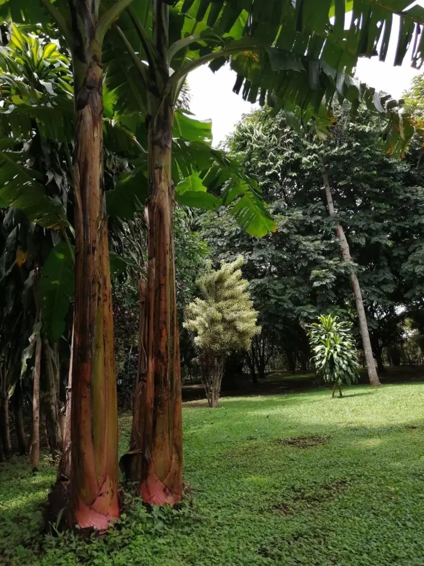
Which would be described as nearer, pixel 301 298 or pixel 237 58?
pixel 237 58

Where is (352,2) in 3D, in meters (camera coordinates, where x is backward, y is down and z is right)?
(-3.48, -2.34, 1.18)

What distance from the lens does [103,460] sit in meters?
2.71

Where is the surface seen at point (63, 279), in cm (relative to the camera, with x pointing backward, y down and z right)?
(-409, -3, -146)

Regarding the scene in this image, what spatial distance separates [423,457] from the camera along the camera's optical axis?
4477mm

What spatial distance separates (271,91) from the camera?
14.3 feet

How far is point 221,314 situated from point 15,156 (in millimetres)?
8451

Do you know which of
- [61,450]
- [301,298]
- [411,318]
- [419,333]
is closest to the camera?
[61,450]

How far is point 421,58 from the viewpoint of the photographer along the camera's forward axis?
3.26 m

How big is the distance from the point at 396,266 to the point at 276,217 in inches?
195

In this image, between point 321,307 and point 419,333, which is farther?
point 419,333

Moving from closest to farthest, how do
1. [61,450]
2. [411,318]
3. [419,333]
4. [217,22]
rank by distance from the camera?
[217,22] → [61,450] → [411,318] → [419,333]

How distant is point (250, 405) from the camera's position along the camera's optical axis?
11.8m

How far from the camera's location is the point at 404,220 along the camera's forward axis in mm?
15406

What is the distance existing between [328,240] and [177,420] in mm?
13801

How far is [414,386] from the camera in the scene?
1230 cm

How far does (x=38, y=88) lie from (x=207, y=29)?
1.92m

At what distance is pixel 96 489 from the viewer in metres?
2.69

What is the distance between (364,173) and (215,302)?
7.57 metres

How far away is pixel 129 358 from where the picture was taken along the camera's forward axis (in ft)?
37.4

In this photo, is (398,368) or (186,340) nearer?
(186,340)

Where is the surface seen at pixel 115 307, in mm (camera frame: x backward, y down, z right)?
(-8719, 509, -2022)

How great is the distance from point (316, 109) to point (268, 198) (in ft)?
42.5
